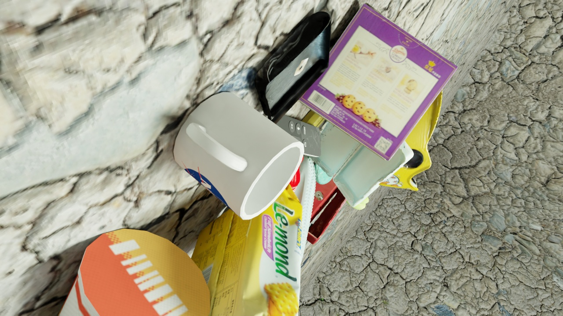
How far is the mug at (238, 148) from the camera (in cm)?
38.1
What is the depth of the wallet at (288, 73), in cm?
45.4
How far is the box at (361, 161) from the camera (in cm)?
64.6
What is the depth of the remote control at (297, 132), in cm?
55.1
